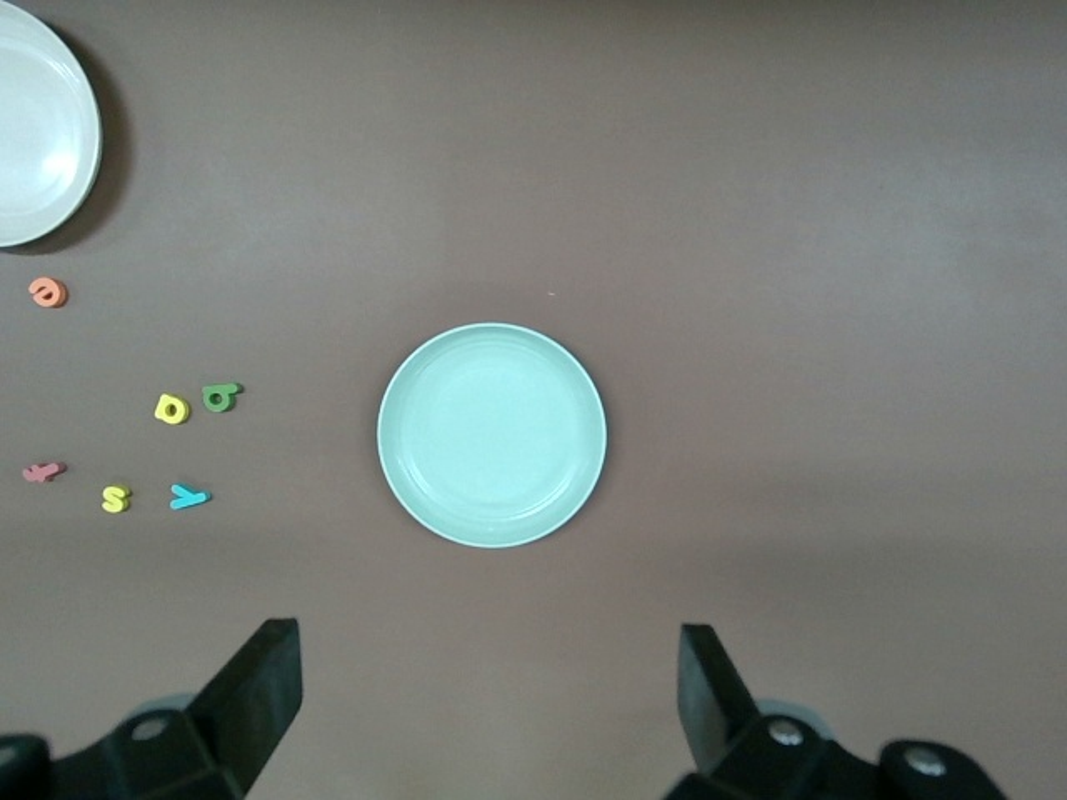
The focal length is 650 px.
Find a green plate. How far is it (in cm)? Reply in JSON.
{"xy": [490, 434], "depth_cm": 58.0}
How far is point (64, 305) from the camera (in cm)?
57.7
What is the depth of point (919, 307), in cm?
56.6
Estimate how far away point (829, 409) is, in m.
0.578
